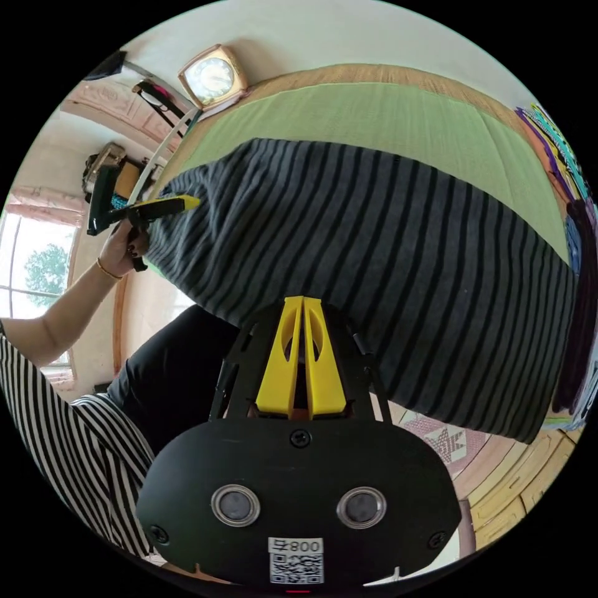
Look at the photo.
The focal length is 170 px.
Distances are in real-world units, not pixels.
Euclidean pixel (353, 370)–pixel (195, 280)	12.5 inches
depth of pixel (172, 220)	14.3 inches
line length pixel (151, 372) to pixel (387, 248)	17.3 inches
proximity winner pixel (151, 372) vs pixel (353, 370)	pixel (353, 370)
